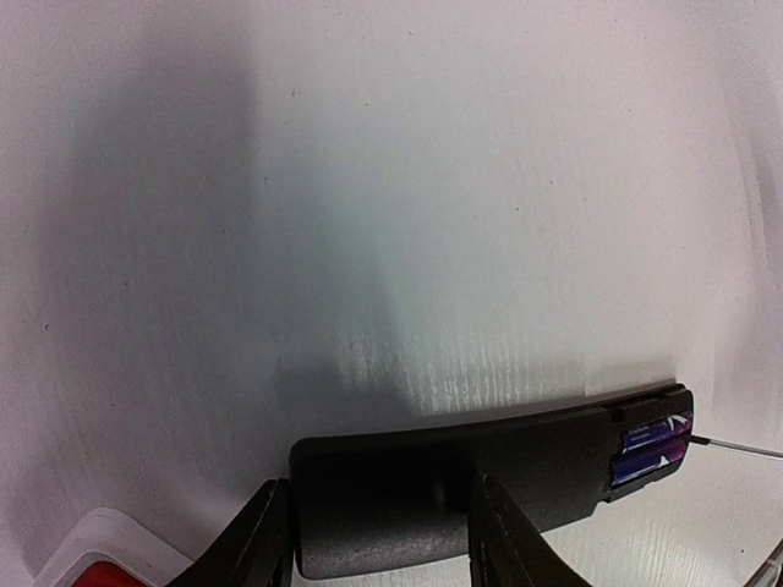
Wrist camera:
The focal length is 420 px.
### What move do the gripper fingers need, in their own frame, to reach the black remote located at (452, 471)?
Right 0.7 inches / up 0.3 inches / forward 0.1 inches.

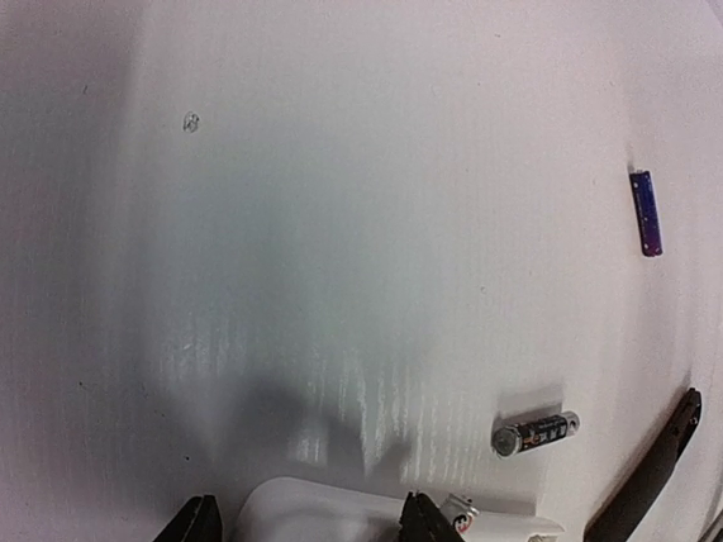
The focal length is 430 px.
### What move do the gripper fingers need, in their own frame, to reach the remote located at (643, 486)?
Right 7.6 inches / down 3.4 inches / forward 2.1 inches.

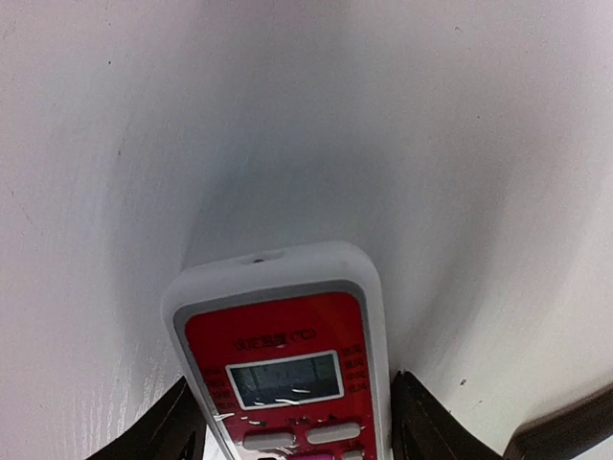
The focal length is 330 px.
### What move do the gripper fingers need, in their own frame, to reach the red-faced remote located at (279, 327)?
Left 0.2 inches / up 1.5 inches / back 0.3 inches.

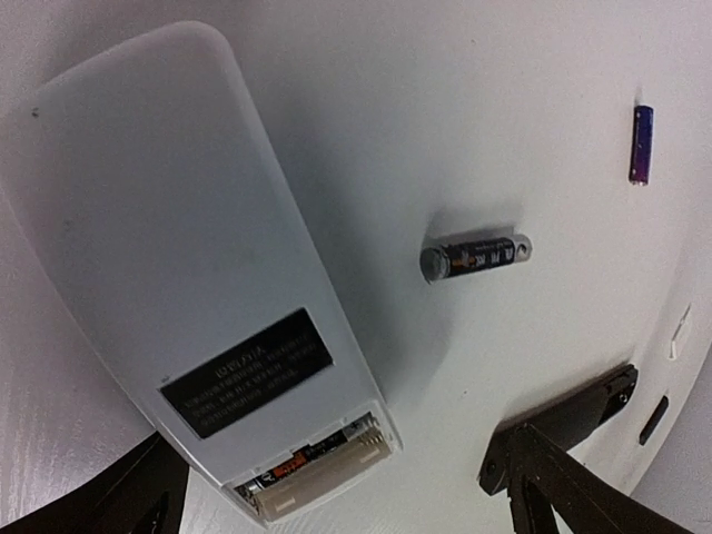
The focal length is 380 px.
### What move do the gripper fingers need, in their own frame, to reach the white remote located at (189, 278)?
Left 1.1 inches / up 2.2 inches / back 0.1 inches.

